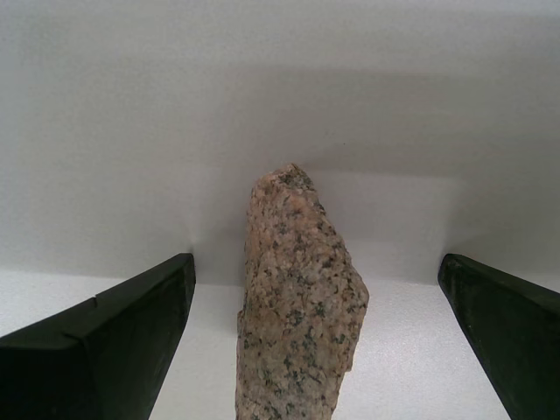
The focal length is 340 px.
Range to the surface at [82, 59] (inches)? 4.1 in.
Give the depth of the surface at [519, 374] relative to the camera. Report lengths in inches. 3.0 in.
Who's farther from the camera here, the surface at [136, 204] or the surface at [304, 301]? The surface at [136, 204].
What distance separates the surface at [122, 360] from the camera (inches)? 2.7 in.
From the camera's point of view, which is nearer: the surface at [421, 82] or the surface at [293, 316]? The surface at [293, 316].
